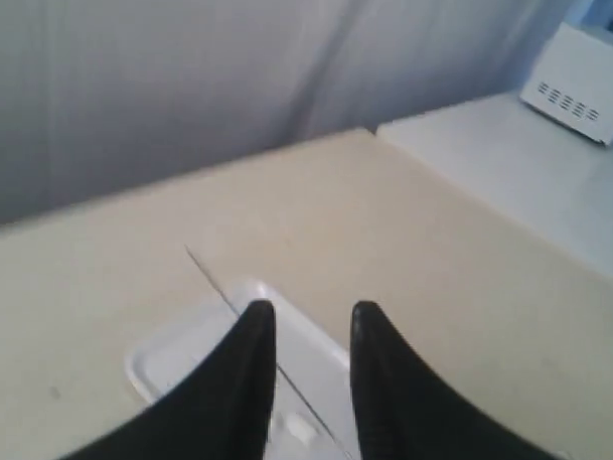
tray in view ... yes
measured depth of the point at <413, 296> (cm) ... 68.1
